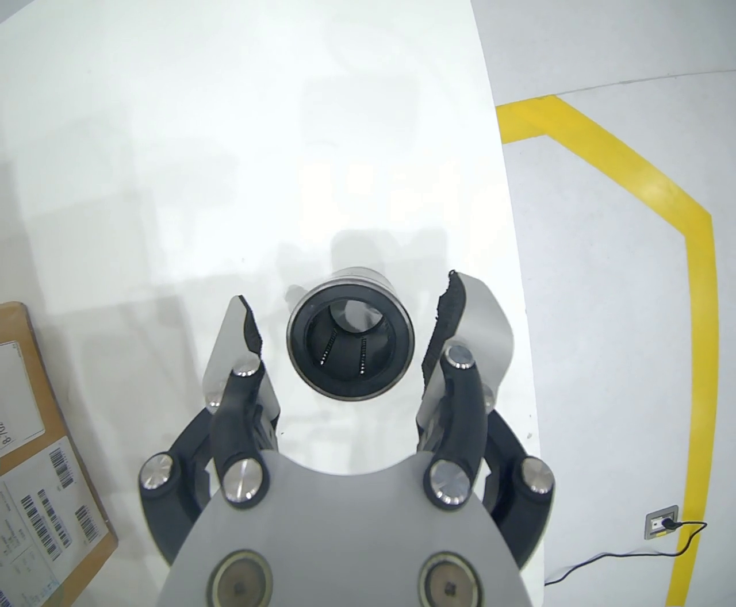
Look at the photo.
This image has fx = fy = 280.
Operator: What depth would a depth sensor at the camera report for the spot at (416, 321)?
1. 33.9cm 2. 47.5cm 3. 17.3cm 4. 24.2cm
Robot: 3. 17.3cm
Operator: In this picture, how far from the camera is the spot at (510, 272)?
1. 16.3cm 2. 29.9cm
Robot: 1. 16.3cm
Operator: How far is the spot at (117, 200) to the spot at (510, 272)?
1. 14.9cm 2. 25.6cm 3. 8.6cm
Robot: 2. 25.6cm
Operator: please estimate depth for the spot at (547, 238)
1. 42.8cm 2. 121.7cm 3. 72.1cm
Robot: 3. 72.1cm
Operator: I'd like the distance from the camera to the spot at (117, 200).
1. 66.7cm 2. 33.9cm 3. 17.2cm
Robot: 3. 17.2cm
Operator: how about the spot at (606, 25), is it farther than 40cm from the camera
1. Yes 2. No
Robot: 1. Yes
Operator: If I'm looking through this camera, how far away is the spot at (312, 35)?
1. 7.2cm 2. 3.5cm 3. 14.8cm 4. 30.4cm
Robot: 3. 14.8cm
